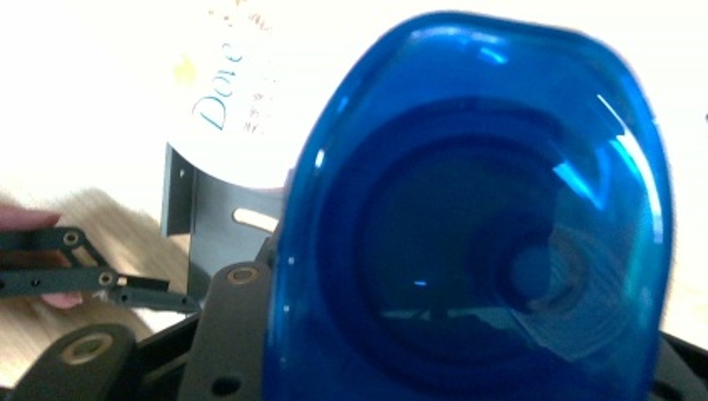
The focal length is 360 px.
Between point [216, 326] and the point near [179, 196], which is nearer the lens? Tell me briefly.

Point [216, 326].

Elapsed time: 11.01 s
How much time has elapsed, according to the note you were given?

The elapsed time is 11.01 s.

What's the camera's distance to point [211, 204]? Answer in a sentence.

The camera is 8.1 inches from point [211, 204].

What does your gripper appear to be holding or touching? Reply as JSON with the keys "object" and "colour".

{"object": "glossy translucent object with a rounded outline", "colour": "blue"}

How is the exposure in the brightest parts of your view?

Overexposed and washed out

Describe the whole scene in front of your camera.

A glossy, translucent blue object fills much of the view, with black mechanical parts around its lower edges. Behind it is a white item with the word Dove on it, beside a dark grey part with a slot. At the left, some fingers are visible next to black linkage pieces, over a wood-toned surface.

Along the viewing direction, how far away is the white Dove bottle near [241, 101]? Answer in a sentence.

The depth is 5.5 inches.

